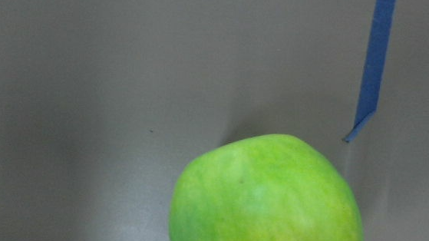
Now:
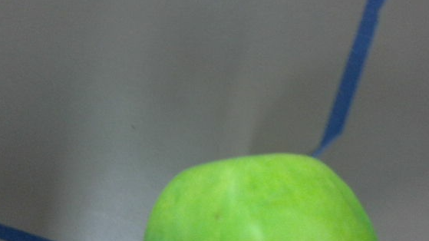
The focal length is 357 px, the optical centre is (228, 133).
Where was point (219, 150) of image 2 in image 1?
hidden
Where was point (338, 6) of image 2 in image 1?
out of view
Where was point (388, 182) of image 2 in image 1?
out of view
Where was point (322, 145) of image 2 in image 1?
[356, 125]
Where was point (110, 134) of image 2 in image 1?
[128, 143]
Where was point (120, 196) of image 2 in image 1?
[147, 207]
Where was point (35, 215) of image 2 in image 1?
[60, 238]
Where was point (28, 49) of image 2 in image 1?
[31, 65]
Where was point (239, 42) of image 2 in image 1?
[253, 27]
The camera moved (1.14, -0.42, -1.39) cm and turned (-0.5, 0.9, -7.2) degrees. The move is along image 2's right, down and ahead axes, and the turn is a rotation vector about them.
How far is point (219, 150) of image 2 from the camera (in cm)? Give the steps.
Match in image 1: hidden, so can't triangulate
Estimated depth ≈ 21.1 cm
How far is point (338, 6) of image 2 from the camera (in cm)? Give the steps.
Match in image 1: out of view, so can't triangulate
Estimated depth ≈ 20.0 cm
